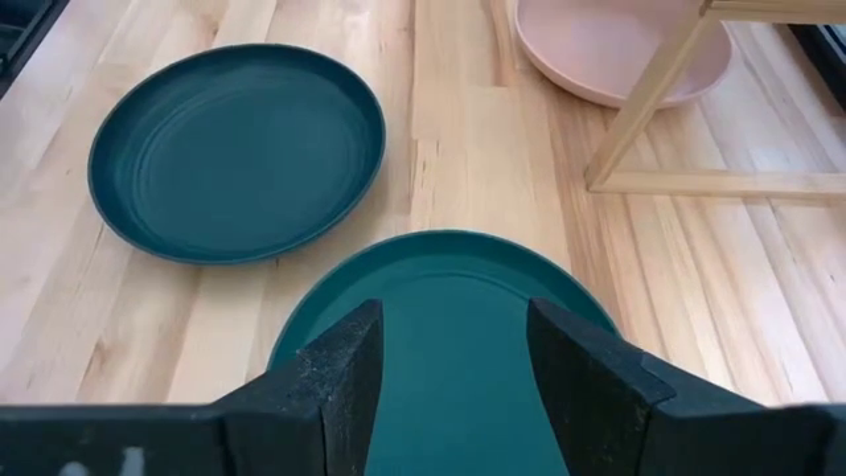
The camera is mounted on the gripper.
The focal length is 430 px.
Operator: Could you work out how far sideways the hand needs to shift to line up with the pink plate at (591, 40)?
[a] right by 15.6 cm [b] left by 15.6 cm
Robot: [a] right by 15.6 cm
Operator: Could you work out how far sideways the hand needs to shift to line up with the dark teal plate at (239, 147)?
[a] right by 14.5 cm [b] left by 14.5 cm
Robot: [b] left by 14.5 cm
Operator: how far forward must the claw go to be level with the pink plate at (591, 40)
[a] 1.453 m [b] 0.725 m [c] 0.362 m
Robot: [c] 0.362 m
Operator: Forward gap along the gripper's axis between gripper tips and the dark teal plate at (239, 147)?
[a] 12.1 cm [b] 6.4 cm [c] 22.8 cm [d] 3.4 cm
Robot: [c] 22.8 cm
